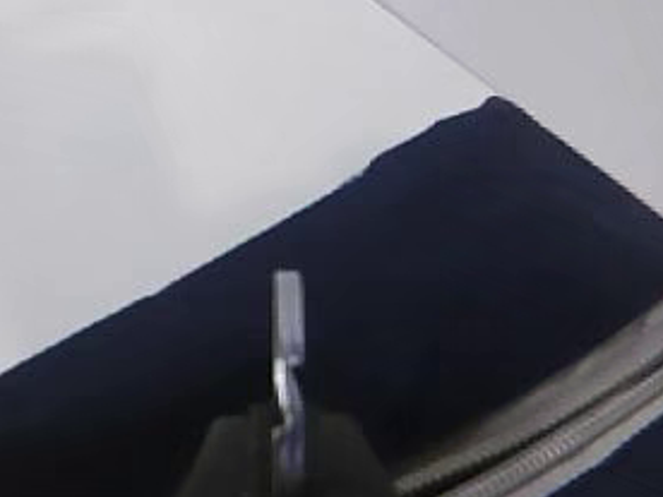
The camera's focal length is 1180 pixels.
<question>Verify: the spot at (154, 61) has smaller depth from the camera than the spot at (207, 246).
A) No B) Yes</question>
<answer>A</answer>
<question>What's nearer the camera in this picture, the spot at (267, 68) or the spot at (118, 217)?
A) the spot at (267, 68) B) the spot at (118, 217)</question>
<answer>B</answer>
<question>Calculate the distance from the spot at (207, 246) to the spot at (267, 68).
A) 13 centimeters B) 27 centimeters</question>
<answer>A</answer>
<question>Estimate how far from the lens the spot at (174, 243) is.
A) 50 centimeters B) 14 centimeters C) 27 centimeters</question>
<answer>A</answer>
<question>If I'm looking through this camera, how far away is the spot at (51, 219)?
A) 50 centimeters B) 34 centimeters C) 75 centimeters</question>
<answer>A</answer>
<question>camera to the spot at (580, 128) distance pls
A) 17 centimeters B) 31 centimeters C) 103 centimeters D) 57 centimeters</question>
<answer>D</answer>
